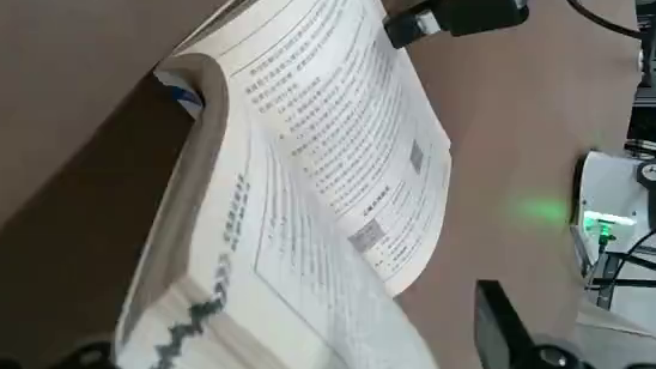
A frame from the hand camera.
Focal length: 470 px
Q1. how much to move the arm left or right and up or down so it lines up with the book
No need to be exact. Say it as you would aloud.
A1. Two centimetres to the left, then two centimetres up.

